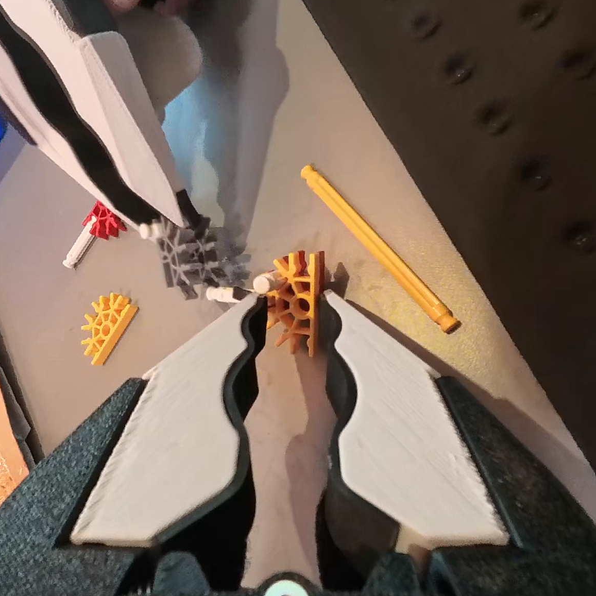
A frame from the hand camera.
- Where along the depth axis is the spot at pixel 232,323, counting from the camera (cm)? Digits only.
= 11
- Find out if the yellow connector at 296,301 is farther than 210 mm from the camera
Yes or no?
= No.
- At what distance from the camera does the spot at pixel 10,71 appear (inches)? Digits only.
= 6
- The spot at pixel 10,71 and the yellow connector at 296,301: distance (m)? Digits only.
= 0.13
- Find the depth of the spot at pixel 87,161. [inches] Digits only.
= 7
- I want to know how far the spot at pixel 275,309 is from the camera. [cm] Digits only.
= 15
